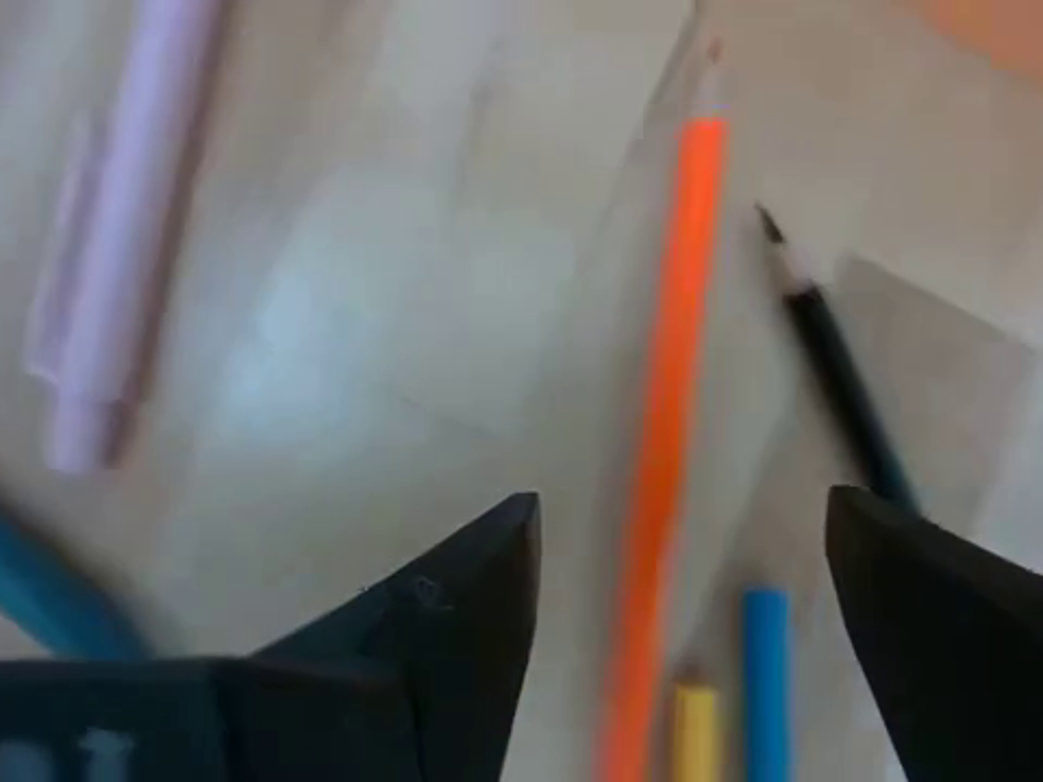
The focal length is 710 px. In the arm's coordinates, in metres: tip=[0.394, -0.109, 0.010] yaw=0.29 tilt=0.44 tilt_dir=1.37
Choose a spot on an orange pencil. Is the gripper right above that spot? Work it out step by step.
Orange pencil: at (661, 413)
Going straight down, the gripper lands at: (657, 509)
Gap right in the picture: about 0.001 m
Gap up in the picture: about 0.016 m
Picture right, in the arm's axes = (cos(yaw), sin(yaw)) = (cos(0.29), sin(0.29)) = (0.958, 0.286)
Picture up, in the arm's axes = (-sin(yaw), cos(yaw)) = (-0.286, 0.958)
Move = gap right * picture right + gap up * picture up = 0.001 * (0.958, 0.286) + 0.016 * (-0.286, 0.958) = (-0.004, 0.016) m
Target = tip + move = (0.394, -0.109) + (-0.004, 0.016) = (0.390, -0.093) m
Distance to move = sqrt((-0.004)^2 + 0.016^2) = 0.016 m
Lined up (within 0.02 m)? 0.016 < 0.02, so yes
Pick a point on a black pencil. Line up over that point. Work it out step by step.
Black pencil: at (844, 392)
Going straight down, the gripper lands at: (657, 509)
Gap right in the picture: about 0.034 m
Gap up in the picture: about 0.021 m
Picture right, in the arm's axes = (cos(yaw), sin(yaw)) = (cos(0.29), sin(0.29)) = (0.958, 0.286)
Picture up, in the arm's axes = (-sin(yaw), cos(yaw)) = (-0.286, 0.958)
Move = gap right * picture right + gap up * picture up = 0.034 * (0.958, 0.286) + 0.021 * (-0.286, 0.958) = (0.027, 0.030) m
Target = tip + move = (0.394, -0.109) + (0.027, 0.030) = (0.421, -0.079) m
Distance to move = sqrt(0.027^2 + 0.030^2) = 0.040 m
Lined up to begin with (within 0.02 m)? 0.040 >= 0.02, so no
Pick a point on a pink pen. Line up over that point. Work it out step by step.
Pink pen: at (120, 218)
Going straight down, the gripper lands at: (657, 509)
Gap right in the picture: about -0.082 m
Gap up in the picture: about 0.045 m
Picture right, in the arm's axes = (cos(yaw), sin(yaw)) = (cos(0.29), sin(0.29)) = (0.958, 0.286)
Picture up, in the arm's axes = (-sin(yaw), cos(yaw)) = (-0.286, 0.958)
Move = gap right * picture right + gap up * picture up = -0.082 * (0.958, 0.286) + 0.045 * (-0.286, 0.958) = (-0.091, 0.020) m
Target = tip + move = (0.394, -0.109) + (-0.091, 0.020) = (0.303, -0.089) m
Distance to move = sqrt((-0.091)^2 + 0.020^2) = 0.093 m
Lined up to begin with (within 0.02 m)? 0.093 >= 0.02, so no
